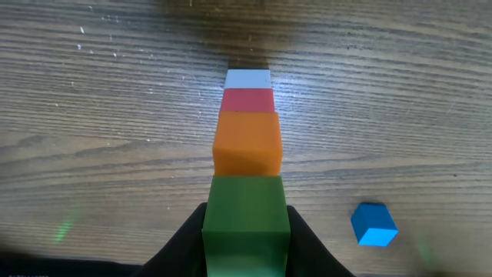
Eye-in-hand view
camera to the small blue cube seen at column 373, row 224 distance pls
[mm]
214
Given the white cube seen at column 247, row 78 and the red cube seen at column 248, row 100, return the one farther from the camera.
white cube
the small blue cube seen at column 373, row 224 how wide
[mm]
34
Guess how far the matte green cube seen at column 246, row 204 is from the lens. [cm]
8.3
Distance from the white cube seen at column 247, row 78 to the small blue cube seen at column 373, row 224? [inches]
6.6
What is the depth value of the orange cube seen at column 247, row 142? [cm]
9.8
